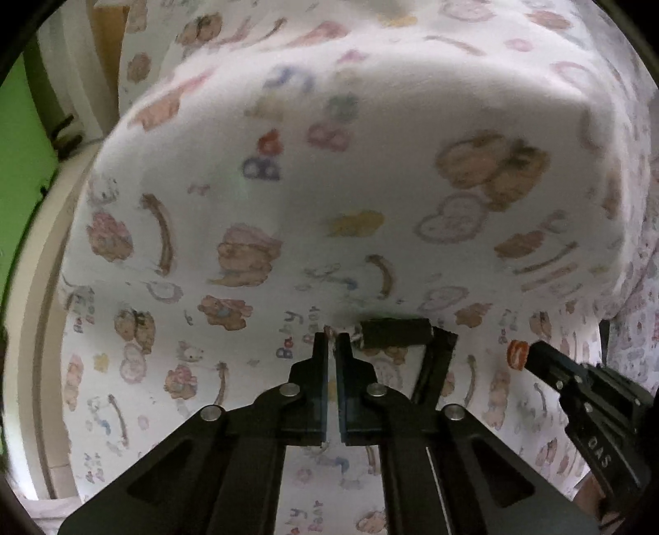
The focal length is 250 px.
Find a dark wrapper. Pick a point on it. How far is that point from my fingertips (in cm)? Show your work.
Where the fingertips would meet: pixel (327, 340), depth ≈ 13.1 cm
Dark wrapper: pixel (393, 333), depth ≈ 14.7 cm
Forward = object depth − fingertip depth = 14.7 − 13.1 = 1.6 cm
Right of the fingertips ≈ 4.0 cm
Down from the fingertips ≈ 0.2 cm
Total distance = √(forward² + right² + down²) = √(1.6² + 4.0² + 0.2²) = 4.3 cm
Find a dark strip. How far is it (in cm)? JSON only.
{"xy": [436, 366], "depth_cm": 14.6}
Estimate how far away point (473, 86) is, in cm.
3.6
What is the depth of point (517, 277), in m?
0.110
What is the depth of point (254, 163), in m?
0.054
